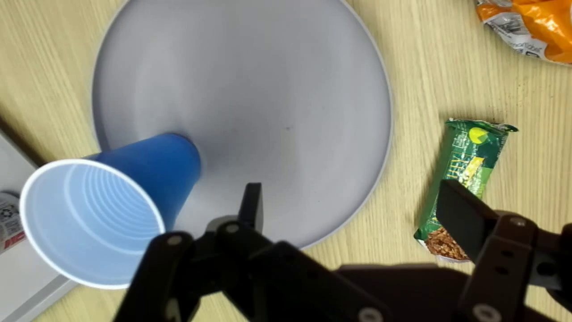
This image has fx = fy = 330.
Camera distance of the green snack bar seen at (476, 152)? ~0.266 m.
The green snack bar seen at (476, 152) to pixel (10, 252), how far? ~0.485 m.
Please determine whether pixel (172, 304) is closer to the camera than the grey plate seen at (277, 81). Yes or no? Yes.
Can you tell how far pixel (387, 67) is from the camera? ~0.275 m.
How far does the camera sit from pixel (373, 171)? ~0.290 m.
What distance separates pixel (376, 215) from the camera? ~0.315 m.
